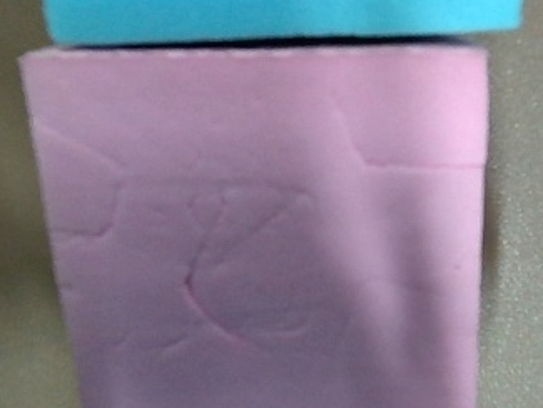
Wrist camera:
Question: I need to know: is the point at (0,127) nearer the camera than the point at (355,81) is?
Answer: No

Question: How long would a straight line from the point at (159,253) to the point at (0,127) be? Answer in a sentence.
Answer: Measured point to point, the point at (159,253) and the point at (0,127) are 0.075 m apart.

Question: Straight-line distance, the point at (355,81) to the point at (406,81)? Answer in a sentence.
Answer: The segment joining the point at (355,81) and the point at (406,81) has a length of 0.007 m.

Question: distance from camera to the point at (104,316)? Answer in a sentence.
Answer: Measured from the camera, the point at (104,316) is 0.097 m away.

Question: distance from the point at (498,9) to the point at (104,316)? Answer in a sentence.
Answer: The distance from the point at (498,9) to the point at (104,316) is 0.069 m.

Question: How far does the camera sit from the point at (191,30)? Answer in a sentence.
Answer: The depth at the point at (191,30) is 0.083 m.

Question: Along the viewing direction, how far away is the point at (159,253)? Answer in a sentence.
Answer: The range from the camera to the point at (159,253) is 0.094 m.

